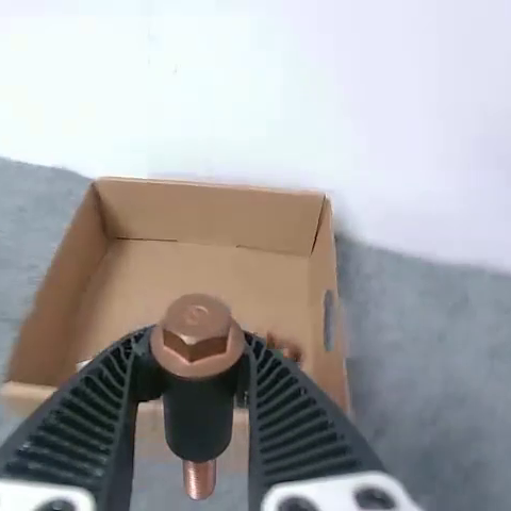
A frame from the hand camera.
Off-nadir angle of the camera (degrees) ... 44
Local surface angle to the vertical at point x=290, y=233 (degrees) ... 4
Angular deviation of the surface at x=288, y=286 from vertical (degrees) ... 89
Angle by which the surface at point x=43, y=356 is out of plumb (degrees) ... 4
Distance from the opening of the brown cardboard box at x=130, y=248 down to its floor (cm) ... 6.2
